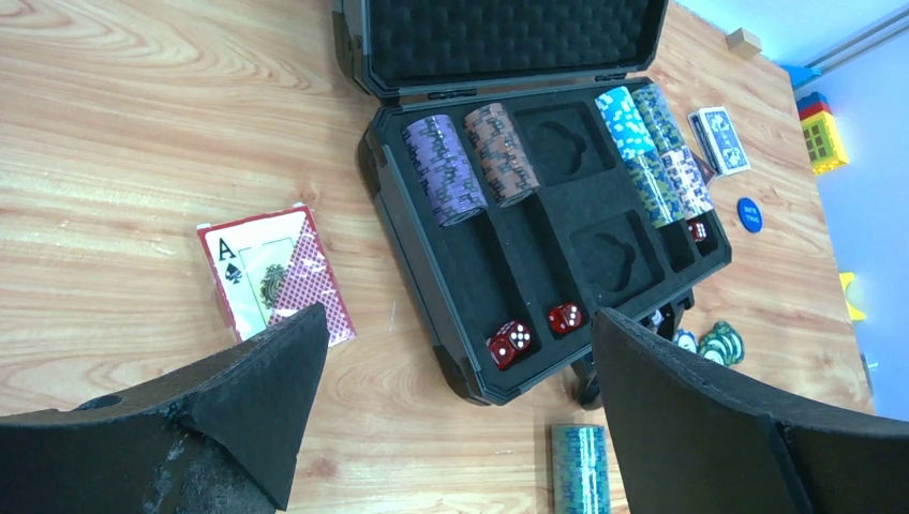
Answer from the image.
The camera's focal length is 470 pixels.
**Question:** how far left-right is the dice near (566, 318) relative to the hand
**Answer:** Right 3.0 inches.

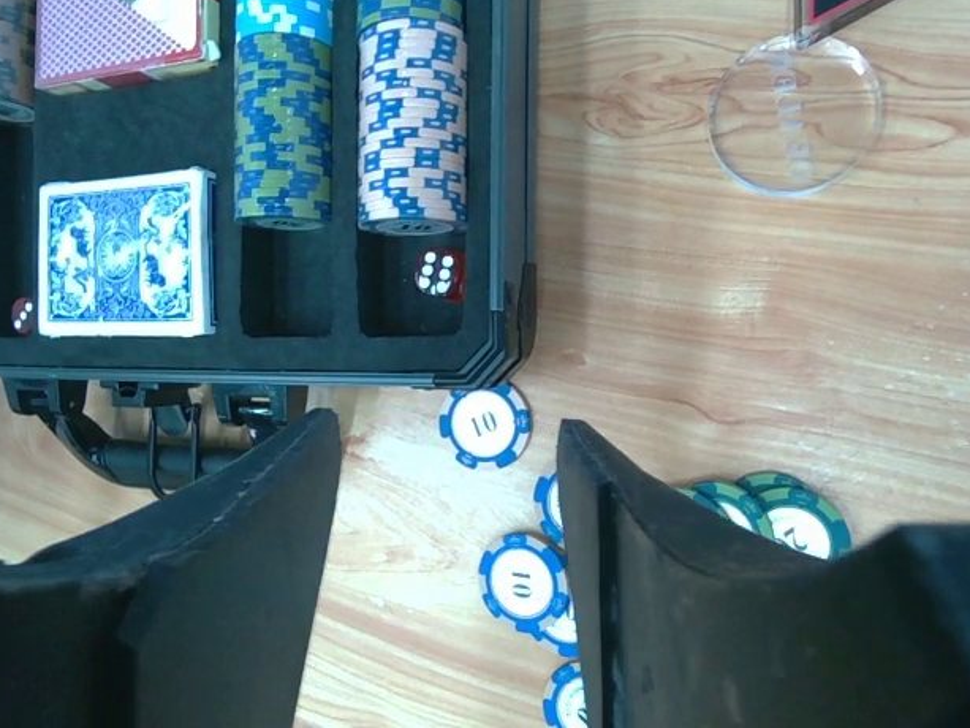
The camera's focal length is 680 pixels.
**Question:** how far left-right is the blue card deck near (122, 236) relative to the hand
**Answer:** Left 5.4 inches.

